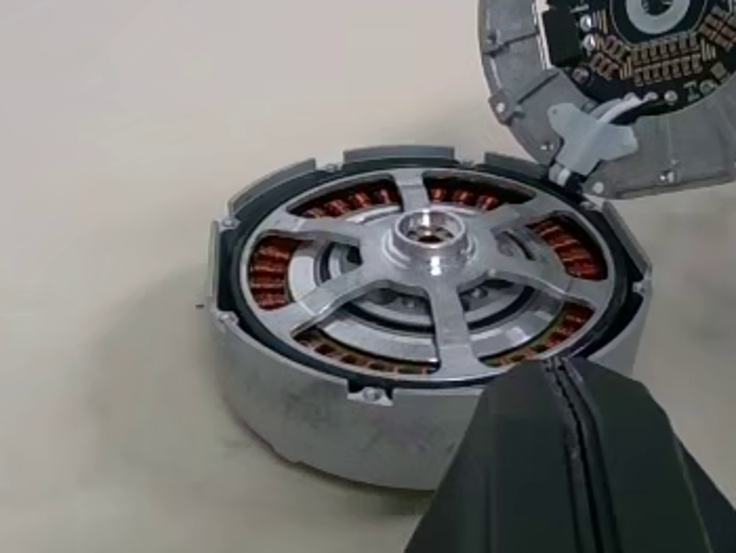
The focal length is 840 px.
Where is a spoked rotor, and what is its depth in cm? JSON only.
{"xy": [423, 274], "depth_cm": 18.3}
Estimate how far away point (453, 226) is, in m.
0.194
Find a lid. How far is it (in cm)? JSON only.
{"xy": [676, 1], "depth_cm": 18.3}
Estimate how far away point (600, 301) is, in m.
0.178
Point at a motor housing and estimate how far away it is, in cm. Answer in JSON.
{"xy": [419, 316], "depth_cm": 17.9}
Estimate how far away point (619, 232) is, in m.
0.196
